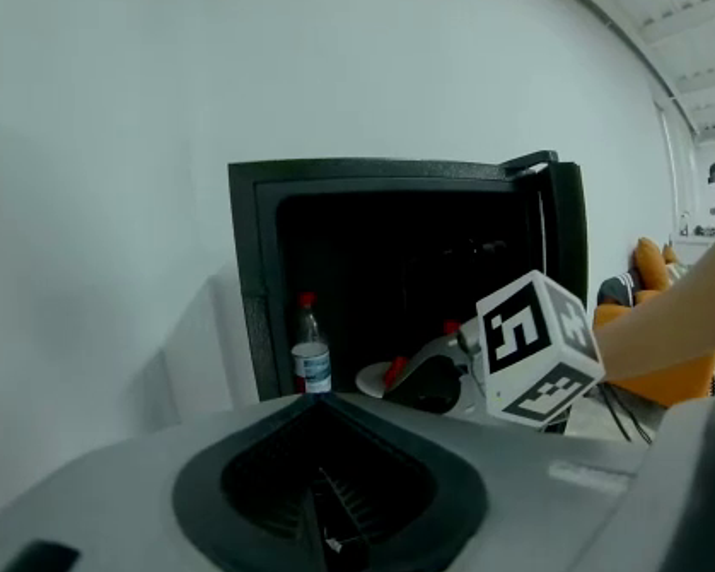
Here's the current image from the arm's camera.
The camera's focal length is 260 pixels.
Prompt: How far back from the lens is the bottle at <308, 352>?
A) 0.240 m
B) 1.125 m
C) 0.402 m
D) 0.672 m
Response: C

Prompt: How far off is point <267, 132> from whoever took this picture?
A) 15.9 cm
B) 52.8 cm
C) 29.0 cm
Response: B

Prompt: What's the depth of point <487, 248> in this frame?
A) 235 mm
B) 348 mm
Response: B

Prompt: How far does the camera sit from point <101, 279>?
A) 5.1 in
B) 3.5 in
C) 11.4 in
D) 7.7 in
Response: C

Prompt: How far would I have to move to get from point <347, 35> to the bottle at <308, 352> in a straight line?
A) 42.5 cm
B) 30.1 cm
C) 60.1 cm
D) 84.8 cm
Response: D

